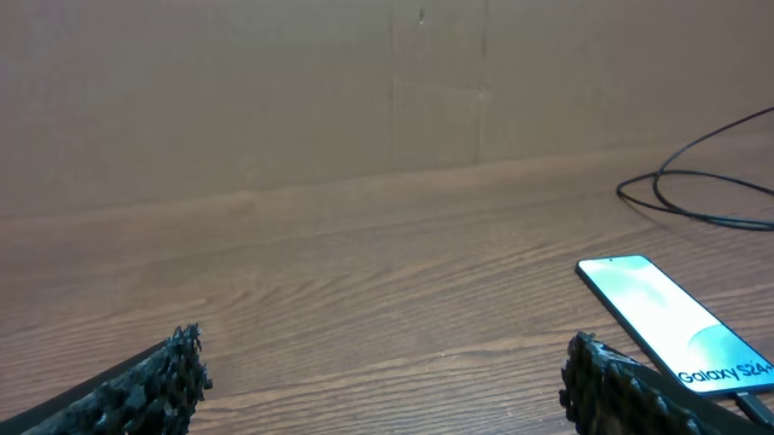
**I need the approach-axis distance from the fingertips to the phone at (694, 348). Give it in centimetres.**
15.5 cm

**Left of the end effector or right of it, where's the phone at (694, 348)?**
right

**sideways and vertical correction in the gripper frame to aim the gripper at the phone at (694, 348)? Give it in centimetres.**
right: 23.7 cm / down: 15.0 cm

